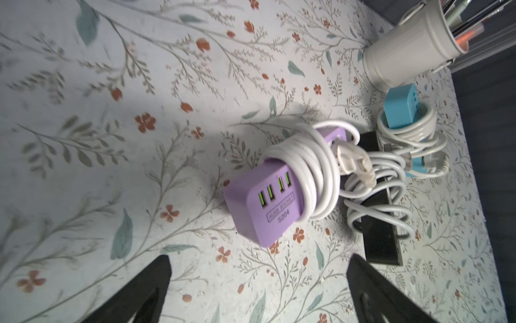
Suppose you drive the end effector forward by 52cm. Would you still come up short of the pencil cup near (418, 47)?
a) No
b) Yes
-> a
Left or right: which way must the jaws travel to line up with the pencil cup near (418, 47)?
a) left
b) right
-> b
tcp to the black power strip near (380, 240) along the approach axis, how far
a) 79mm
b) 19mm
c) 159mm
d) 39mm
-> a
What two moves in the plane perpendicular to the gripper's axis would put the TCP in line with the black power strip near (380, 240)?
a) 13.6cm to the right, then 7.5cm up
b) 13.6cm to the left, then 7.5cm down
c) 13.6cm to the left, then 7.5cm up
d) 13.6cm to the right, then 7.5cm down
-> d
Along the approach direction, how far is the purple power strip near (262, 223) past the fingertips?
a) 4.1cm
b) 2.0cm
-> a
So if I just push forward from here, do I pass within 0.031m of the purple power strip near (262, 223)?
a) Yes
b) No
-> a
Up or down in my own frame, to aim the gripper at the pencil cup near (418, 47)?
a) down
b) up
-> b
